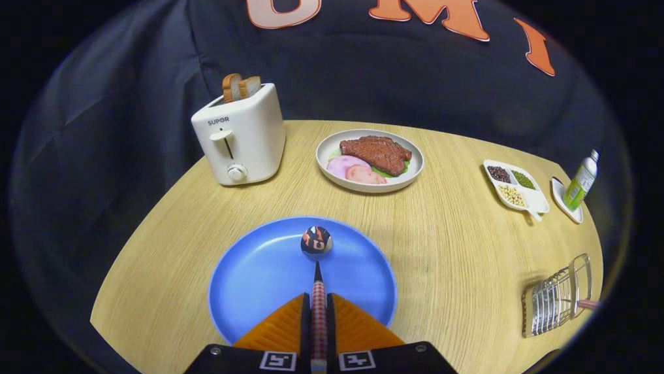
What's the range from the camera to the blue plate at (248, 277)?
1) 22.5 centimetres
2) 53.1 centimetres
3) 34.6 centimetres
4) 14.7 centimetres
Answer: 1)
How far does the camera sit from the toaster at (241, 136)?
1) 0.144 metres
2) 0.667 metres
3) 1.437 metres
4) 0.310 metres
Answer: 4)
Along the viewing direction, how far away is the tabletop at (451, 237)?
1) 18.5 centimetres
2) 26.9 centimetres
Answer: 2)
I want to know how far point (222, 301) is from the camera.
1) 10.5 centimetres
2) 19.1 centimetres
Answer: 2)
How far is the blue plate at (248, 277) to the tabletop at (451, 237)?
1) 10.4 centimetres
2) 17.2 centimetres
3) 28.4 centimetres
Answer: 3)
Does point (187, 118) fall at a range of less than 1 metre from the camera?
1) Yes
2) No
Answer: 1)
